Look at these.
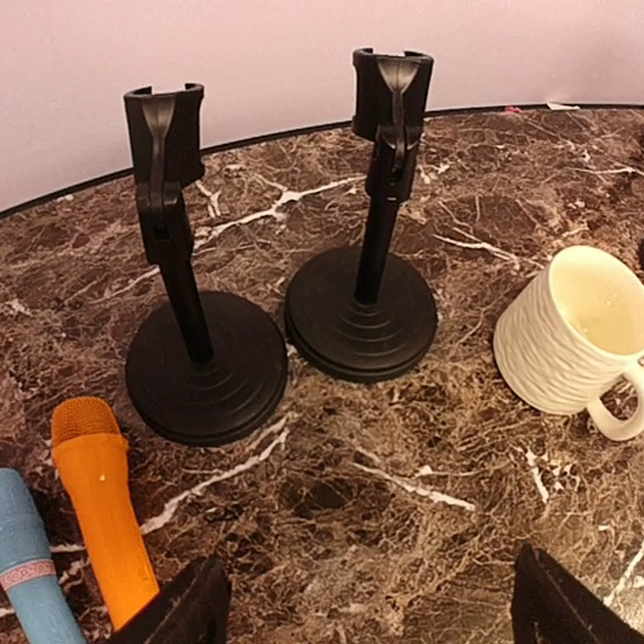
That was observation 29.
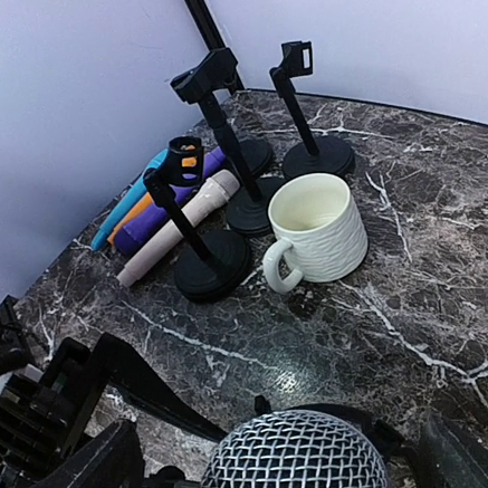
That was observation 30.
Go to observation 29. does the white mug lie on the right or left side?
right
